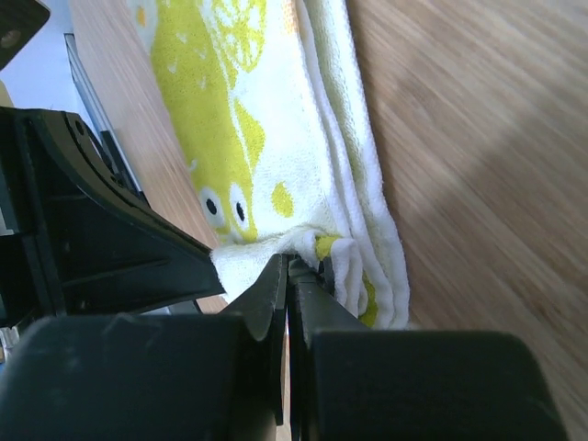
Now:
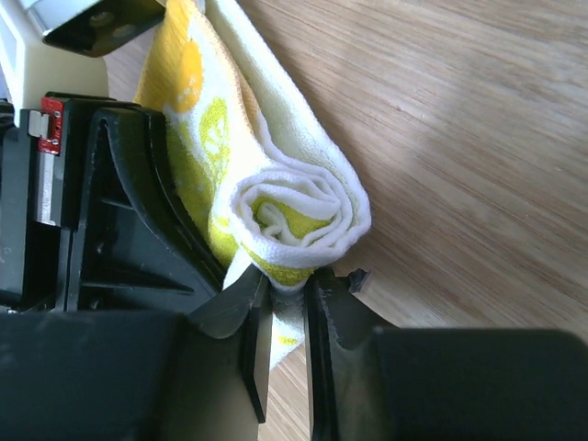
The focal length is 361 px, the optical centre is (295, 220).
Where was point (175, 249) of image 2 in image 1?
moved
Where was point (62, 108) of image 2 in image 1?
moved
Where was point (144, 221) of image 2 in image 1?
moved
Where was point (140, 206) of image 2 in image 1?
moved
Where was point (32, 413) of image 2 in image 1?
on the gripper
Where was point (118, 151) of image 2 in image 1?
moved
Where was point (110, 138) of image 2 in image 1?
moved
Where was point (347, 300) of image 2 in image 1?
on the gripper
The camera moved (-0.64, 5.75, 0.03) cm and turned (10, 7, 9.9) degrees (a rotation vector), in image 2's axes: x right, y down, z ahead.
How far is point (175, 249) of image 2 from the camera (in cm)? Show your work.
Match in image 1: it moved, so can't triangulate
Depth by eye ~ 15.3 cm
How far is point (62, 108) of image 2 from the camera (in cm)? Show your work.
Match in image 1: it moved, so can't triangulate
Depth by eye ~ 12.8 cm
